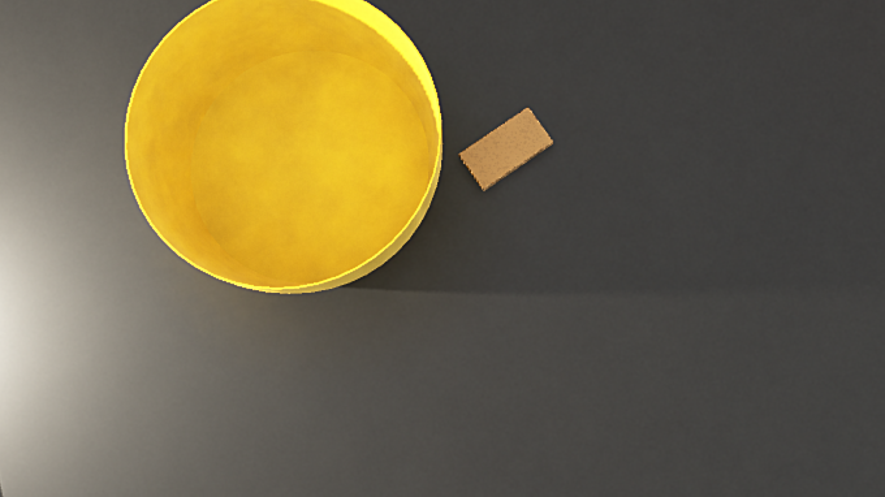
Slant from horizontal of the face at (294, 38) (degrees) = 76
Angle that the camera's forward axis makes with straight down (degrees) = 8
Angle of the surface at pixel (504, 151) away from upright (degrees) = 90
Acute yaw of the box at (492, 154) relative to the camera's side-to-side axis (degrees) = 34
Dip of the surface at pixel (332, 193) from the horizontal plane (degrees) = 0
